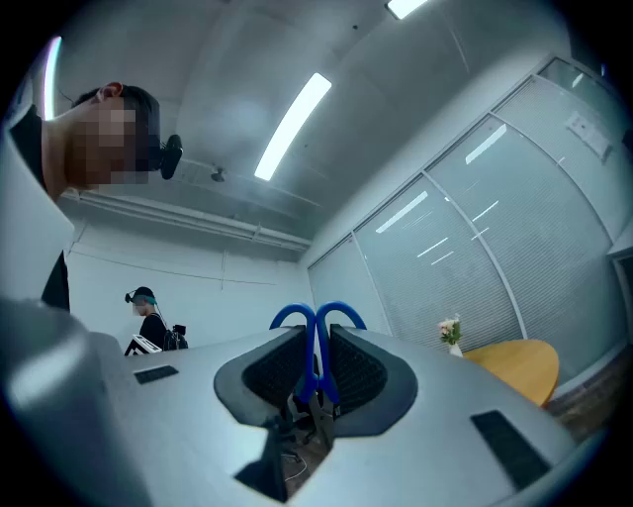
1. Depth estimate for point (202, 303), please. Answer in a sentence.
Seen from the camera, point (202, 303) lies at a depth of 1.58 meters.
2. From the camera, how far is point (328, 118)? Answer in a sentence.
The estimated depth of point (328, 118) from the camera is 1.73 meters.
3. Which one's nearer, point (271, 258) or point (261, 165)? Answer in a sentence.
Weighing point (271, 258) against point (261, 165) for camera distance, the nearer is point (261, 165).
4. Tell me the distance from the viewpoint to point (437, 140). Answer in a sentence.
In camera coordinates, point (437, 140) has a depth of 1.15 meters.
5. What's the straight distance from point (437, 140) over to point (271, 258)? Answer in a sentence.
From point (437, 140) to point (271, 258) it is 2.92 meters.
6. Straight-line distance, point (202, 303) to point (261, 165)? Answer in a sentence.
Point (261, 165) lies at a distance from point (202, 303) of about 1.80 meters.
